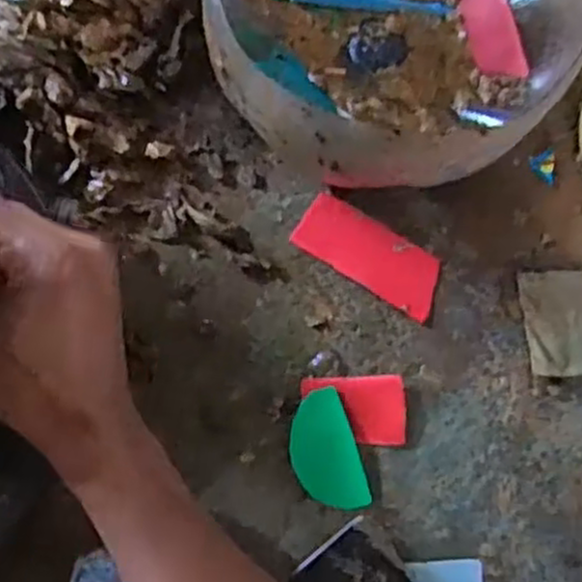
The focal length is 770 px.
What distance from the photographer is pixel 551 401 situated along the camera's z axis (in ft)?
1.82

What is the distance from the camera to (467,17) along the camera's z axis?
57.8 cm

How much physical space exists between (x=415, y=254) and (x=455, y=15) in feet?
0.59

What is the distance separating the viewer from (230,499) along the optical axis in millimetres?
530

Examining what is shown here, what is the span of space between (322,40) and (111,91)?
16.0 cm

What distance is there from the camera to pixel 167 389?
1.761ft

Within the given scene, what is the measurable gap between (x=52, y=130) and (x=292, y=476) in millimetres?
297

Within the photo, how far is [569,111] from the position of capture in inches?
23.61

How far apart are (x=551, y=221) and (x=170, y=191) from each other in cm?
28.3

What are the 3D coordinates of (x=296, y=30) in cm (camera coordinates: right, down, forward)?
(0.4, -19.4, 57.5)

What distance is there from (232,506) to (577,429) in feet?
0.81

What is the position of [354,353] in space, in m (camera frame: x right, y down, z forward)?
(0.045, 0.044, 0.553)

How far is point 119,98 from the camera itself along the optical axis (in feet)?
1.82

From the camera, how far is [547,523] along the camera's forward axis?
0.54m

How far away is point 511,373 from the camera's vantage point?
55.9 centimetres

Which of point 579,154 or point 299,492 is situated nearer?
point 299,492

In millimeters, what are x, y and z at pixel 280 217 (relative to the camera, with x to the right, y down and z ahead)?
(-8, -55, 570)

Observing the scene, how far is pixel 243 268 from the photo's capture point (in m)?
0.55

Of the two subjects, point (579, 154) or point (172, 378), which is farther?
point (579, 154)

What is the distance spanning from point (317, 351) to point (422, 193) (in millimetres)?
144
